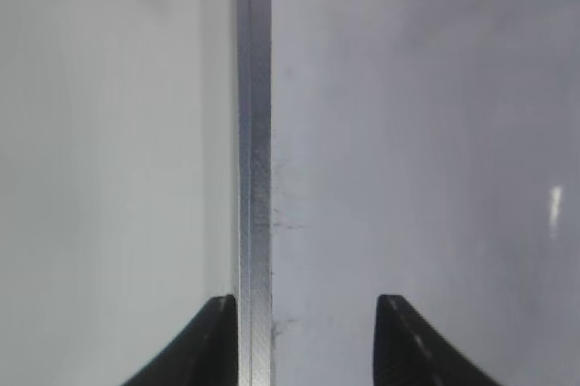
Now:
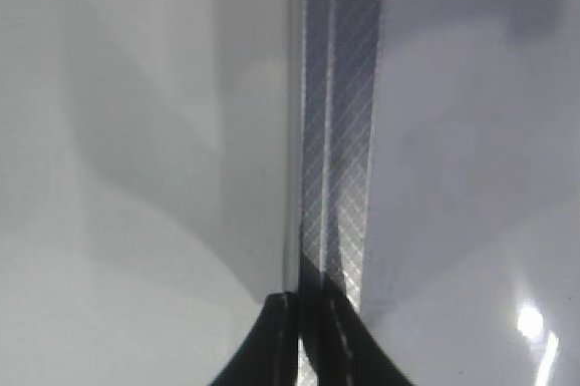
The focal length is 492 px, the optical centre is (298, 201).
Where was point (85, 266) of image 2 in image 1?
[133, 140]
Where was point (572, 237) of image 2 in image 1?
[374, 130]
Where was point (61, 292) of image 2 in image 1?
[120, 154]
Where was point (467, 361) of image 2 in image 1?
[332, 203]
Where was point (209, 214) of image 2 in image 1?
[195, 116]
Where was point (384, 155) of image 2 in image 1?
[276, 82]
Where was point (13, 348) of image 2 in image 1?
[91, 186]
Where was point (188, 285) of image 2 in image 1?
[183, 155]
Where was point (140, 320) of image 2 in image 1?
[158, 174]
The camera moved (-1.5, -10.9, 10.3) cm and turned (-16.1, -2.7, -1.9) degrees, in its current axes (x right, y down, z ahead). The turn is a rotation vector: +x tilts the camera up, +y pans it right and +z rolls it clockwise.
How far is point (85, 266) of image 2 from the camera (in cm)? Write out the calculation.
Match in image 1: (133, 140)
Lens distortion: small
Corrected for the turn = (133, 140) rotated by (16.1, 2.7, 1.9) degrees = (151, -13)
Disparity in y = -13 - 266 = -279 px
Pixels from centre = -13 - 201 = -214 px
Depth = (focal length * move down - pixels from centre * move ahead) / disparity = (492 * (-10.9) - (-214) * 10.3) / (-279) = (-5362.8 - (-2204.2)) / (-279) = -3158.6 / (-279) = 11.3 cm
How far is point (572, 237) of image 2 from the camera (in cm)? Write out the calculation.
Match in image 1: (374, 130)
Lens distortion: small
Corrected for the turn = (374, 130) rotated by (16.1, 2.7, 1.9) degrees = (411, -19)
Disparity in y = -19 - 237 = -256 px
Pixels from centre = -19 - 201 = -220 px
Depth = (focal length * move down - pixels from centre * move ahead) / disparity = (492 * (-10.9) - (-220) * 10.3) / (-256) = (-5362.8 - (-2266)) / (-256) = -3096.8 / (-256) = 12.1 cm
